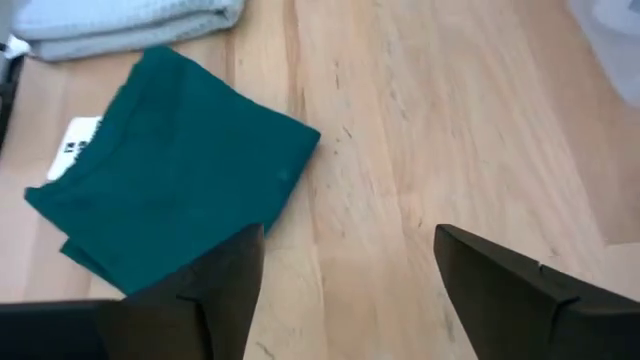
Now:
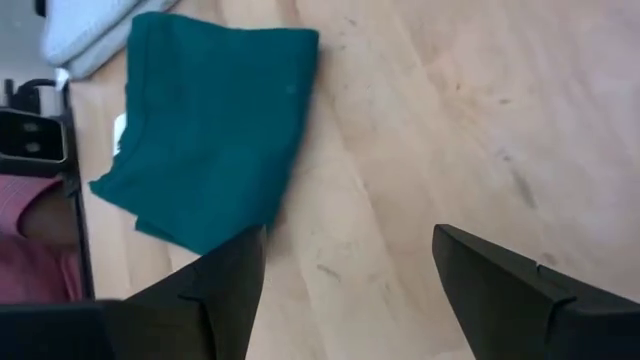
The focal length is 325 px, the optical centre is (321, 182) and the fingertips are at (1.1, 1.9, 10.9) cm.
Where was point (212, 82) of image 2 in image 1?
[208, 138]
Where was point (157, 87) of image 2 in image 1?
[147, 118]
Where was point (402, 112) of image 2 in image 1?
[370, 227]
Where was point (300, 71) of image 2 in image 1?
[294, 160]
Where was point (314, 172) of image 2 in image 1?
[278, 253]
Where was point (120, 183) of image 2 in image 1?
[64, 199]
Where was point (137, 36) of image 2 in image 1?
[145, 65]
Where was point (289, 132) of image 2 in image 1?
[269, 212]
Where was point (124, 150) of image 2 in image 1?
[80, 164]
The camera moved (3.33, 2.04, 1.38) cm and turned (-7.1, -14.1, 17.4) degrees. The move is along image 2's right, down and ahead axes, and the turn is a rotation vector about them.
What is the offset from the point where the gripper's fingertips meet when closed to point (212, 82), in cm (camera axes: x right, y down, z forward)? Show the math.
In image 1: (208, 138)
Lens distortion: small
Corrected for the turn = (208, 138) rotated by (7.1, 14.1, -17.4) degrees = (276, 123)
Shift in x = 276 - 212 = 64 px
Pixels from centre = 276 - 321 = -45 px
Depth = (focal length × move right - pixels from centre × move ahead) / shift = (325 × 3.33 - (-45) × 1.38) / 64 = (1082.25 - (-62.1)) / 64 = 1144.35 / 64 = 17.9 cm
Right of the camera = (x - centre x) × depth / focal length = (212 - 321) × 17.9 / 325 = -6.0 cm
Down from the camera = (y - centre y) × depth / focal length = (82 - 182) × 17.9 / 325 = -5.5 cm
From the fingertips = (right, down, depth) - fingertips = (-6.0, -5.5, 17.9) - (1.1, 1.9, 10.9) = (-7.1, -7.4, 7.0) cm
Would closing now pinch that exact spot? no
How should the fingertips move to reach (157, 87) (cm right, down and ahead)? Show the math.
In image 1: (147, 118)
Lens distortion: small
Corrected for the turn = (147, 118) rotated by (7.1, 14.1, -17.4) degrees = (220, 124)
Shift in x = 220 - 157 = 63 px
Pixels from centre = 220 - 321 = -101 px
Depth = (focal length × move right - pixels from centre × move ahead) / shift = (325 × 3.33 - (-101) × 1.38) / 63 = (1082.25 - (-139.38)) / 63 = 1221.63 / 63 = 19.4 cm
Right of the camera = (x - centre x) × depth / focal length = (157 - 321) × 19.4 / 325 = -9.8 cm
Down from the camera = (y - centre y) × depth / focal length = (87 - 182) × 19.4 / 325 = -5.7 cm
From the fingertips = (right, down, depth) - fingertips = (-9.8, -5.7, 19.4) - (1.1, 1.9, 10.9) = (-10.9, -7.6, 8.5) cm
Would closing now pinch that exact spot? no
